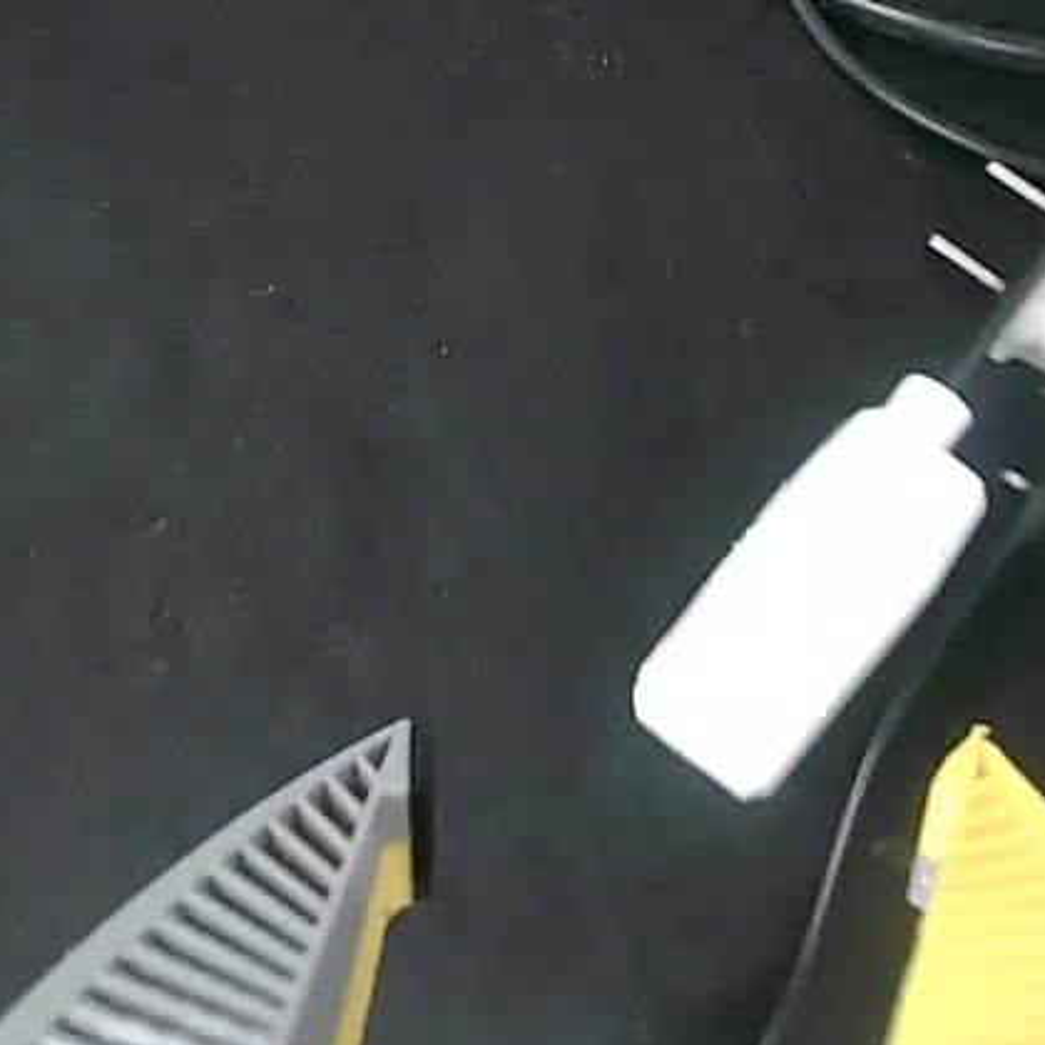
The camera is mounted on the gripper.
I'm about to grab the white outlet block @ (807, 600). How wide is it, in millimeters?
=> 21 mm
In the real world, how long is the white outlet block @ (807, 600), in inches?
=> 2.1 in
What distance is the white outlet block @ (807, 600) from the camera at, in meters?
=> 0.132 m
